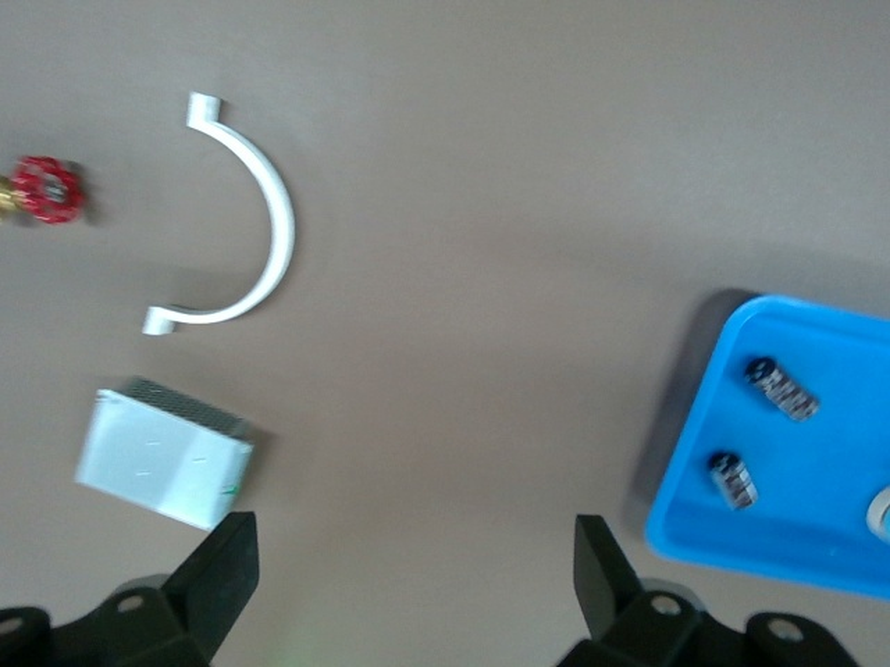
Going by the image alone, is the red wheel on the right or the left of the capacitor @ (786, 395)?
left
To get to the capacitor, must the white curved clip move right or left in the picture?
right
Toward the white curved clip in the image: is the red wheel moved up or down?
down
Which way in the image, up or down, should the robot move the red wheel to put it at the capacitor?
down
